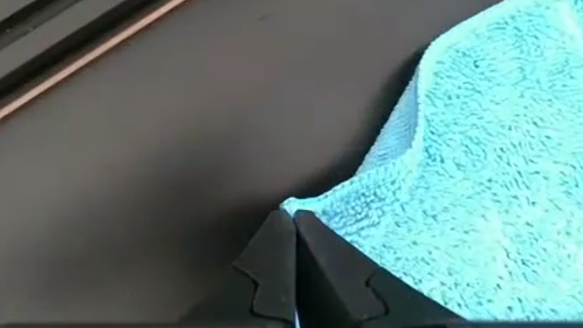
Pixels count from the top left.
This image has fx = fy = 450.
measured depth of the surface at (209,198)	14.1 cm
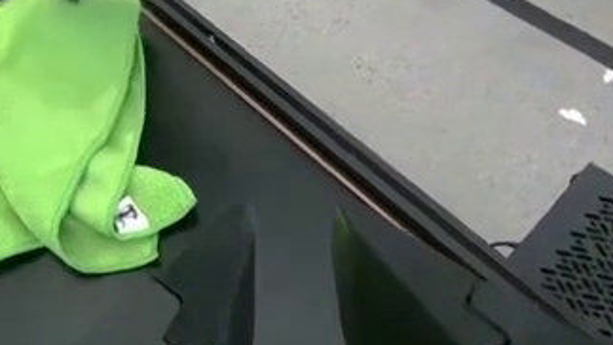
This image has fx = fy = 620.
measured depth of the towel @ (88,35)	47.7 cm
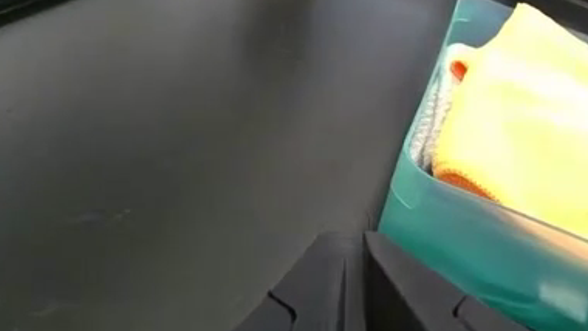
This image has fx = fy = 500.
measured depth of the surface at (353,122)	35.1 cm
